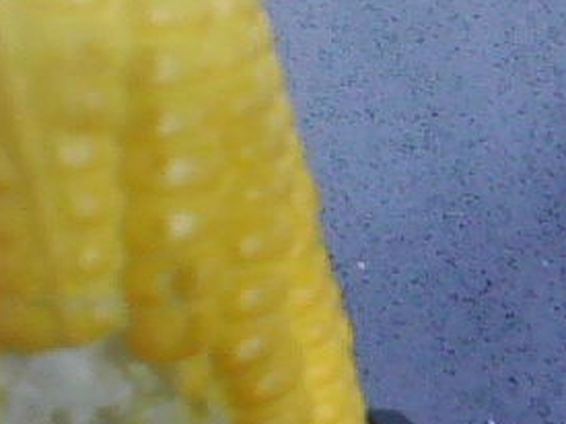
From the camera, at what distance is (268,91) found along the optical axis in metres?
0.09

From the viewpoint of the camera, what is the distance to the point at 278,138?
3.55 inches

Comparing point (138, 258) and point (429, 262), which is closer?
point (138, 258)

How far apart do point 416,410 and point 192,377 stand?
35.4 centimetres

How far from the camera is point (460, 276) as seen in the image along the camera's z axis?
18.25 inches

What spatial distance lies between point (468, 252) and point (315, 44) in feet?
0.43

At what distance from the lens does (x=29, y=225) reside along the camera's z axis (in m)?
0.08

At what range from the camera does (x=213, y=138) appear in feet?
0.27

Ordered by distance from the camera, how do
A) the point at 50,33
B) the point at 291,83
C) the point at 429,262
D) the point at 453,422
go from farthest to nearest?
the point at 291,83
the point at 429,262
the point at 453,422
the point at 50,33

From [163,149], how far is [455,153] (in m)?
0.43

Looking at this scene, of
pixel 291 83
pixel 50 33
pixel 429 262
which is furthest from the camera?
pixel 291 83

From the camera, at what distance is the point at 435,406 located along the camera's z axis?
0.43m

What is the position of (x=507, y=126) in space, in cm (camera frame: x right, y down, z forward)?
(10.7, -4.1, 51.0)

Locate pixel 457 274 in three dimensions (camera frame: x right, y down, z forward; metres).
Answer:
(0.076, 0.028, 0.463)

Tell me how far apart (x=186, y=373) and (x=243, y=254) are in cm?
1.1

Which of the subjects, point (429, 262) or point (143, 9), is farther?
point (429, 262)

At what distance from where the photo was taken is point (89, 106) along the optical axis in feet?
0.25

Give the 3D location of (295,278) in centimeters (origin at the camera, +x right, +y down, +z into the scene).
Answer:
(0.1, 0.6, 9.1)

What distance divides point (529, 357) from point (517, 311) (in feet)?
0.07

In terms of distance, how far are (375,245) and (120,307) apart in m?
0.39

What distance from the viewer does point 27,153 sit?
7.7 centimetres

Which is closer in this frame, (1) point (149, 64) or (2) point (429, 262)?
(1) point (149, 64)

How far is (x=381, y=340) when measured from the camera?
0.44 m
